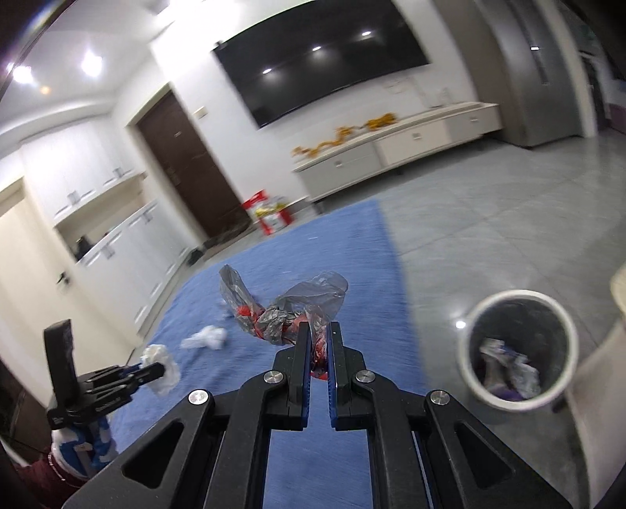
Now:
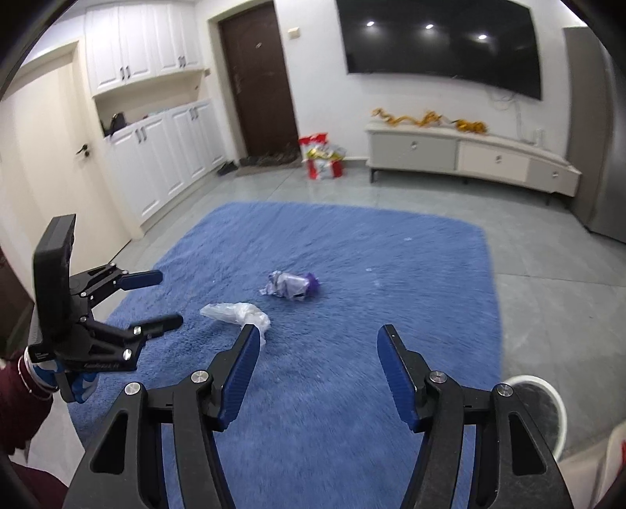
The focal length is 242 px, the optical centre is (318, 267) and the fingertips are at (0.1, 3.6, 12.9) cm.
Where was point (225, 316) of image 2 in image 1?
[197, 342]
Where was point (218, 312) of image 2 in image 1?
[193, 341]
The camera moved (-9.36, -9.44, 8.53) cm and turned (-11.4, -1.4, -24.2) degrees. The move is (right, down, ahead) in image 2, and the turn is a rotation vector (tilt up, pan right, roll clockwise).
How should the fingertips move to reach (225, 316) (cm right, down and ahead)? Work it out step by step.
In image 1: (197, 342)
Lens distortion: large, but it has little effect on this depth
Corrected for the turn = (197, 342) rotated by (11.4, 1.4, 24.2) degrees = (197, 240)
Shift in y = 240 - 316 = -76 px
Pixels from centre = 240 - 267 = -27 px
Depth = (focal length × move down - pixels from centre × move ahead) / shift = (242 × (-9.44) - (-27) × 8.53) / (-76) = (-2284.48 - (-230.31)) / (-76) = -2054.17 / (-76) = 27.0 cm
Right of the camera ≈ -11.1 cm
Down from the camera ≈ 5.9 cm
Offset = (right, down, depth) - fingertips = (-11.1, 5.9, 27.0) - (0.1, 3.6, 12.9) = (-11.2, 2.3, 14.1) cm
Between the fingers? no
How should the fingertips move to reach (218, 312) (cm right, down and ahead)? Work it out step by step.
In image 1: (193, 341)
Lens distortion: large, but it has little effect on this depth
Corrected for the turn = (193, 341) rotated by (11.4, 1.4, 24.2) degrees = (194, 238)
Shift in y = 238 - 312 = -74 px
Pixels from centre = 238 - 267 = -29 px
Depth = (focal length × move down - pixels from centre × move ahead) / shift = (242 × (-9.44) - (-29) × 8.53) / (-74) = (-2284.48 - (-247.37)) / (-74) = -2037.11 / (-74) = 27.5 cm
Right of the camera ≈ -12.1 cm
Down from the camera ≈ 5.5 cm
Offset = (right, down, depth) - fingertips = (-12.1, 5.5, 27.5) - (0.1, 3.6, 12.9) = (-12.2, 1.9, 14.6) cm
Between the fingers? no
